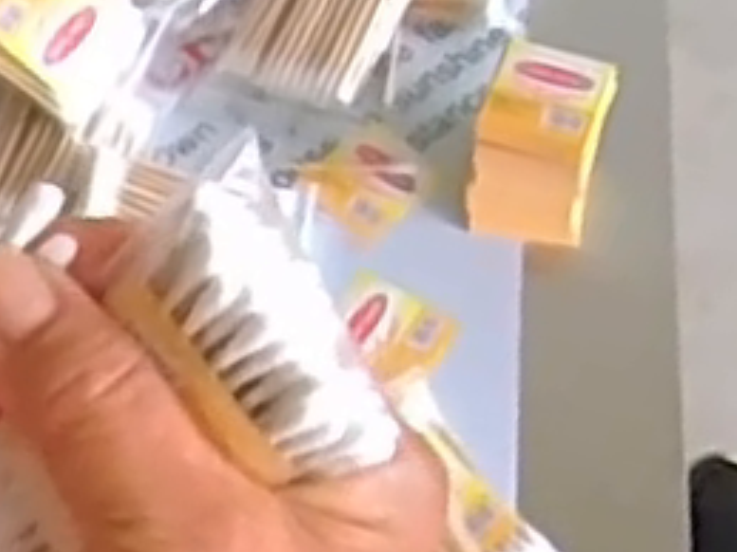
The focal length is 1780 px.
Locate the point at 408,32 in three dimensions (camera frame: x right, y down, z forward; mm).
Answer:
(16, -95, 697)

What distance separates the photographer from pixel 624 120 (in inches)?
26.93

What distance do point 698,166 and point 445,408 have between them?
2.207ft

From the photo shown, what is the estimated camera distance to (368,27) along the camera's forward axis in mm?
674

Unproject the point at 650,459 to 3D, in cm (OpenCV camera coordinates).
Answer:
(9.4, 6.1, 59.5)

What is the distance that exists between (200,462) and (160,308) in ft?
0.09

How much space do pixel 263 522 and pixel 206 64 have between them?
0.44 metres

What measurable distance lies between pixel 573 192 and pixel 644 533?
0.13 metres

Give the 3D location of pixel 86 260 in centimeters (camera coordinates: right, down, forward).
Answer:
(-4.5, -0.3, 28.6)

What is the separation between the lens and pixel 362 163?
2.183ft

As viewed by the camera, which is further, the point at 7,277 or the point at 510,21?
the point at 510,21

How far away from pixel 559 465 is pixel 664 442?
0.04 metres

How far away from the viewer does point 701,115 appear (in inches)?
49.36

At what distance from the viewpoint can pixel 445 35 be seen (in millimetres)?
699

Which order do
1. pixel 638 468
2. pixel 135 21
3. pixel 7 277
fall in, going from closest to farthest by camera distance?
pixel 7 277, pixel 638 468, pixel 135 21

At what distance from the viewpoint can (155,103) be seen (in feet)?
2.21

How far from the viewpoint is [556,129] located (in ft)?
2.05

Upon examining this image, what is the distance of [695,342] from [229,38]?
578 mm

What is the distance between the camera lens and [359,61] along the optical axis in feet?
2.20

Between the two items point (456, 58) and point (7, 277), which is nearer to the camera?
point (7, 277)

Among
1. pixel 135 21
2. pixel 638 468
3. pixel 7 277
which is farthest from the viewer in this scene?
pixel 135 21

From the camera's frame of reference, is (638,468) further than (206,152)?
No

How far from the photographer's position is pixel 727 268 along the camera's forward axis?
1201mm
